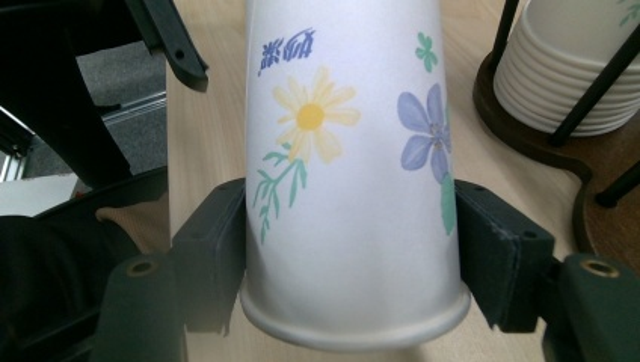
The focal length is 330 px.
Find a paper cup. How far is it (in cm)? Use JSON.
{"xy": [353, 287], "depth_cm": 6.3}
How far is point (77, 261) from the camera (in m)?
0.257
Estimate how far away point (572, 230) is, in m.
0.159
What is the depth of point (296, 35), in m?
0.063
